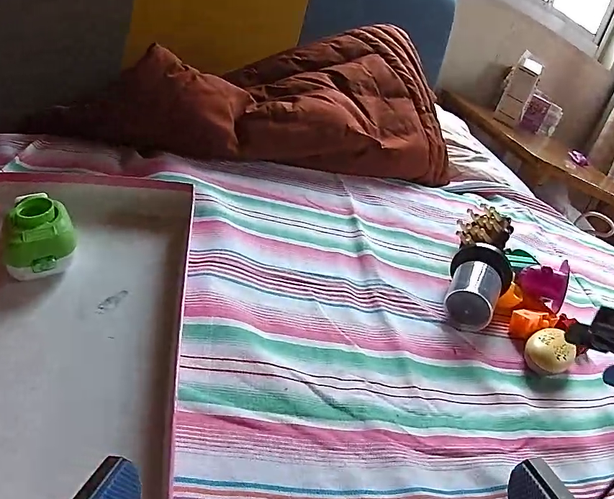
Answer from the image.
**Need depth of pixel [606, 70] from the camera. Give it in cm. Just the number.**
141.9

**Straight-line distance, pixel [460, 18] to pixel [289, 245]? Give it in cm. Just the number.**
127.7

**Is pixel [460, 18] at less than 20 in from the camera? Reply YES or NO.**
NO.

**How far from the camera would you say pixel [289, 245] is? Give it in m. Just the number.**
0.371

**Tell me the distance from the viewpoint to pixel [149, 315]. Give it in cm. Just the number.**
25.5

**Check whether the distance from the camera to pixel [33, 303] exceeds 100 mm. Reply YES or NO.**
YES.

